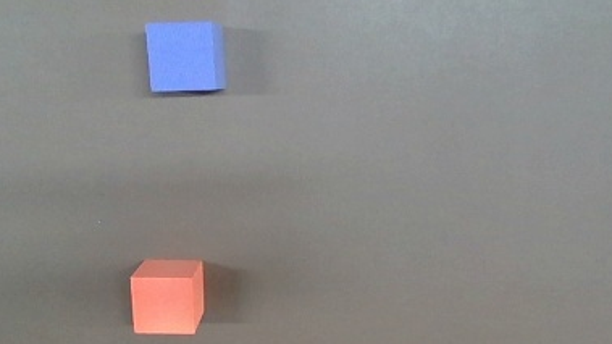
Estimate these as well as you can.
Q1. Is the orange block at (165, 286) narrower than a width of 48 mm?
A1. No

Q2. Where the sky-blue block at (186, 49) currently is, that's where the orange block at (165, 286) should go; what's the move in the camera's left/right, up/down and forward/back directions?
A2. Right: 35 mm, up: 219 mm, back: 61 mm

Q3. Is the sky-blue block at (186, 49) too wide to be grasped by fingers that can open only to 99 mm?
A3. No

